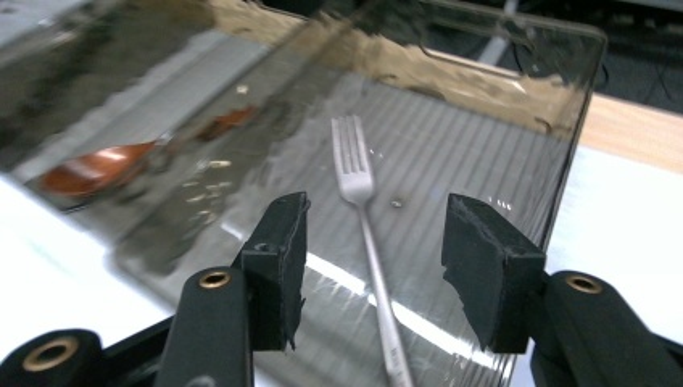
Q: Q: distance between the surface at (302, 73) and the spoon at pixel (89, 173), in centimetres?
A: roughly 17 cm
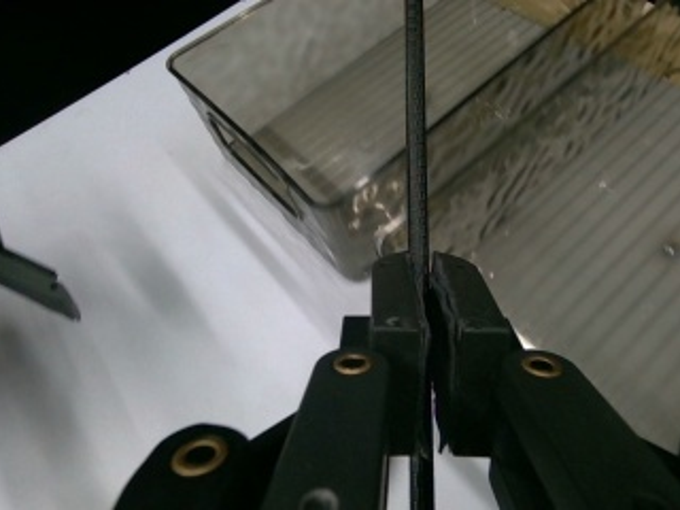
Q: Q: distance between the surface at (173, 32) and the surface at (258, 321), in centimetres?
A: roughly 33 cm
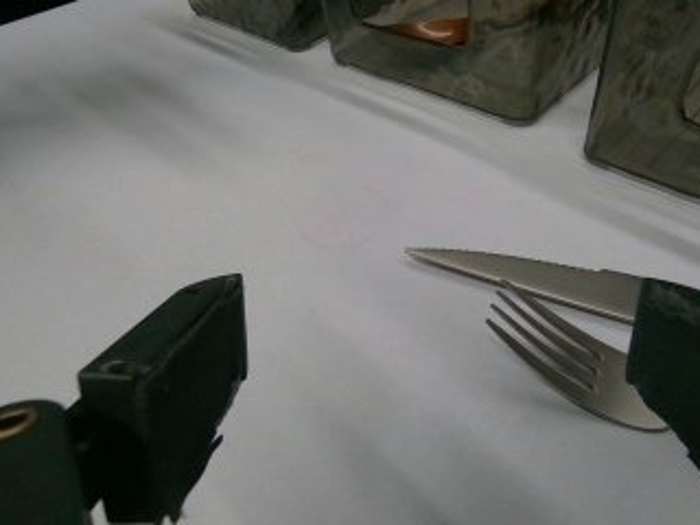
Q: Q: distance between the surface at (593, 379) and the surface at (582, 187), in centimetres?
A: roughly 9 cm
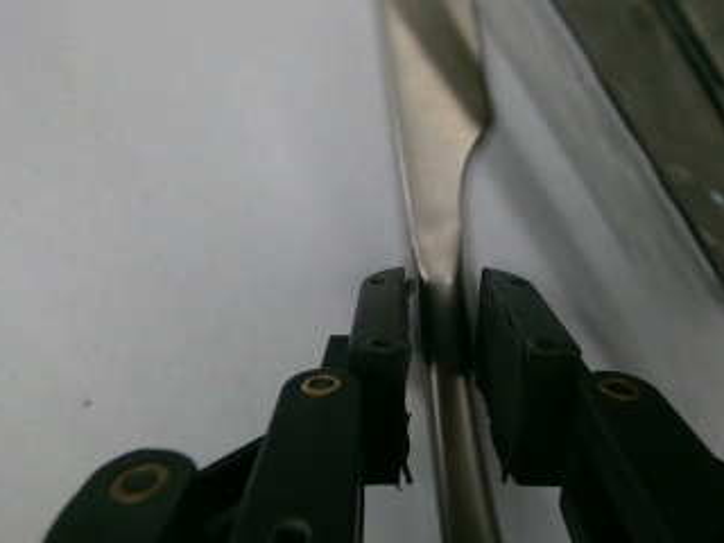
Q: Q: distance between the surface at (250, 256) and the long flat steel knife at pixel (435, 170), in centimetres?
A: roughly 5 cm
